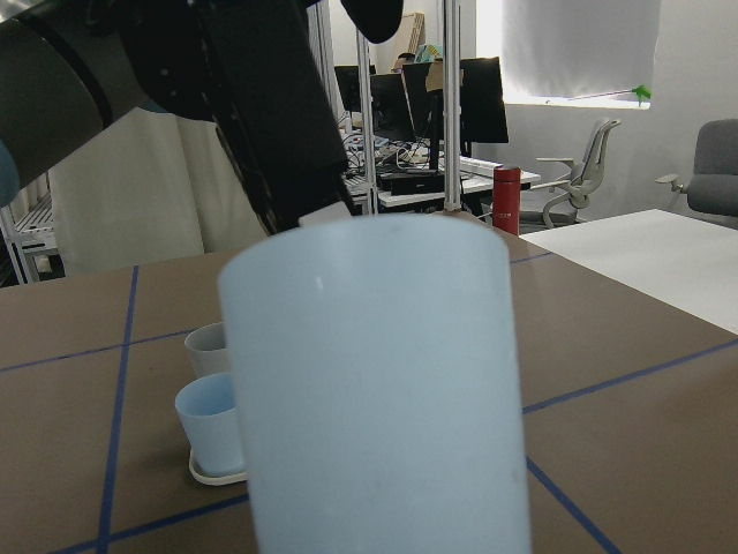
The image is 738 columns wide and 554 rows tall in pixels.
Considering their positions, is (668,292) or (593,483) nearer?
(593,483)

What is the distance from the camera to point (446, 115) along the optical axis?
1.289 m

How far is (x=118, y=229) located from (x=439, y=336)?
5.759 feet

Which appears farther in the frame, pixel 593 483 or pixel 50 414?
pixel 50 414

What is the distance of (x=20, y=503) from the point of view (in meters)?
0.530

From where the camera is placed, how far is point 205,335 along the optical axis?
25.73 inches

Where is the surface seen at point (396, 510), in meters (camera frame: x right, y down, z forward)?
(0.006, 0.055, 0.125)

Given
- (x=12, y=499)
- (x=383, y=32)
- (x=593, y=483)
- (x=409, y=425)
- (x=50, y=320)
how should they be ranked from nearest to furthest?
(x=409, y=425) < (x=383, y=32) < (x=593, y=483) < (x=12, y=499) < (x=50, y=320)

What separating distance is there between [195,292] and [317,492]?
94.2cm

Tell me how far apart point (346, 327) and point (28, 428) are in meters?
0.687

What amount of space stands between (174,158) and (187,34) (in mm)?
1561

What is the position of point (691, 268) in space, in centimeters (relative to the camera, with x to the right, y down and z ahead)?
(72.7, -1.6, 120.7)

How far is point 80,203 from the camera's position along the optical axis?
1.630 meters

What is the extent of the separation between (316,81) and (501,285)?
0.369 ft

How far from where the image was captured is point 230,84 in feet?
0.646

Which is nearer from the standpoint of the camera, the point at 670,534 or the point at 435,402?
the point at 435,402

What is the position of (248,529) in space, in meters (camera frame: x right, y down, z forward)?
(-0.110, 0.229, 0.481)

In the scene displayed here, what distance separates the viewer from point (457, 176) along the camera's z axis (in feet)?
4.404

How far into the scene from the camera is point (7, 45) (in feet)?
0.941

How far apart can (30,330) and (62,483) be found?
0.462 m

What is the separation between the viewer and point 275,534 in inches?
5.40

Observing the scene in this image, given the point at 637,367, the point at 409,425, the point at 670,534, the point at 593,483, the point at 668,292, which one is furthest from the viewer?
the point at 668,292

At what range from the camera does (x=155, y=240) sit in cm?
171.1
